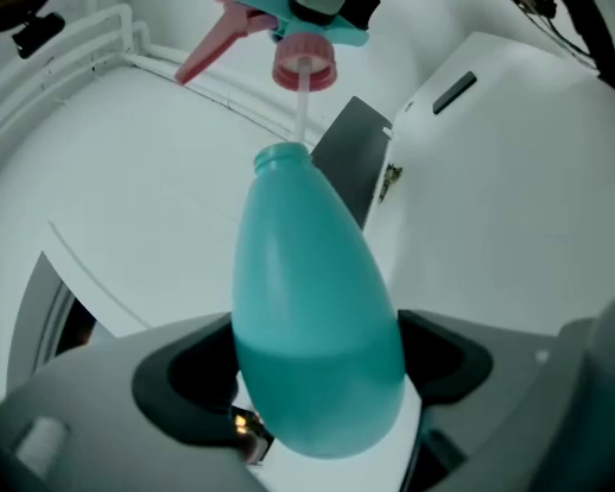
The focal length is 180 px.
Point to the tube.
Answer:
(302, 105)

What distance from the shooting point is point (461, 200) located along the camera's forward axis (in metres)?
0.227

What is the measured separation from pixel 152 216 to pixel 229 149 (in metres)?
0.429

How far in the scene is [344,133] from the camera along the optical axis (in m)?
0.551

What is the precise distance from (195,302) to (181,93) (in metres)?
1.095

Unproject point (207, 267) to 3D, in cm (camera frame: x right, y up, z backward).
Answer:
(-33.0, -7.8, -55.4)

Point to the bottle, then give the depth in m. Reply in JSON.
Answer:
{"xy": [309, 314], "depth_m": 0.071}

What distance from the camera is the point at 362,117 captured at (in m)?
0.613

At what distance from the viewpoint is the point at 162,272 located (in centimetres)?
49.6

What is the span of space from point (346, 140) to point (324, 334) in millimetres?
632

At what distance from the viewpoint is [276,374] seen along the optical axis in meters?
0.072

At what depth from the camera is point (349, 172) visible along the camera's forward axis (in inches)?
20.47

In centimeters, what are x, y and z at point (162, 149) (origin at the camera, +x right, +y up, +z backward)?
(-63.6, 39.6, -58.3)

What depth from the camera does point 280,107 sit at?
81.9 centimetres

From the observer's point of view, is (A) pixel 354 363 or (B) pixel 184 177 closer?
(A) pixel 354 363

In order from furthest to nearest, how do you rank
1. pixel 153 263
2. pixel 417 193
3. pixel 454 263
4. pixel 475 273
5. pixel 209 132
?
pixel 209 132
pixel 153 263
pixel 417 193
pixel 454 263
pixel 475 273

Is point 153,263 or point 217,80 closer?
point 153,263

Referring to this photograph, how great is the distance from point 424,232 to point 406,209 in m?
0.096

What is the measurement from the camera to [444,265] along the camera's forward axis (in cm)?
21.7
